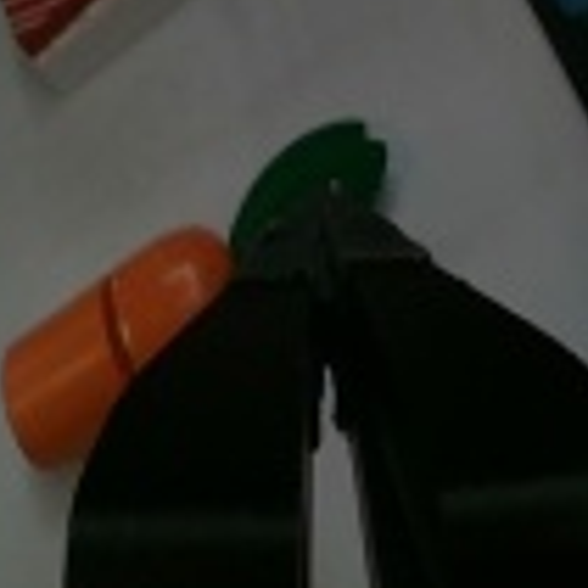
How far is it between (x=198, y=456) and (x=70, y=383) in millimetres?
205

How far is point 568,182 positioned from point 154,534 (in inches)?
9.26

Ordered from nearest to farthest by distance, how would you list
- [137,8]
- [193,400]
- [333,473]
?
[193,400]
[333,473]
[137,8]

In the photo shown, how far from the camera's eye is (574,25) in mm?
298

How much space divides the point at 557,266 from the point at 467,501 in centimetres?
21.5

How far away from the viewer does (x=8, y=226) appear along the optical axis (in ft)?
1.115

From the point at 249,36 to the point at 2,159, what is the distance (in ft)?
0.351

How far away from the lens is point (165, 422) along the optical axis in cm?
8.5

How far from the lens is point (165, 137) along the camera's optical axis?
329 mm

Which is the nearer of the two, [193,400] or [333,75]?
[193,400]

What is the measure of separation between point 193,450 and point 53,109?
0.288 m

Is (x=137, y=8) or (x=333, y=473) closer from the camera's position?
(x=333, y=473)

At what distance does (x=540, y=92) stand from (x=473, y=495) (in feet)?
0.775

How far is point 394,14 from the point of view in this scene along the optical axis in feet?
1.033

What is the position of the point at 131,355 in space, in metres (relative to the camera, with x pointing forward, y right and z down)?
(0.271, -0.049, 0.014)

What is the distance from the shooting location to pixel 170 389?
9.1 centimetres

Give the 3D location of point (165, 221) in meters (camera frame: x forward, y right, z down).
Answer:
(0.320, -0.047, -0.020)

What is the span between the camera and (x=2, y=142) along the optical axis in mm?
351

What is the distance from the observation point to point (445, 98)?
301 mm

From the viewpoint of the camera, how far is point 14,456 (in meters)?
0.315

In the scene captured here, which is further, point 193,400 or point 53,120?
point 53,120

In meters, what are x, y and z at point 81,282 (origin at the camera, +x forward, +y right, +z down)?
(0.324, -0.078, -0.003)

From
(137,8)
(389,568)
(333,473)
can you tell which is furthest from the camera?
(137,8)
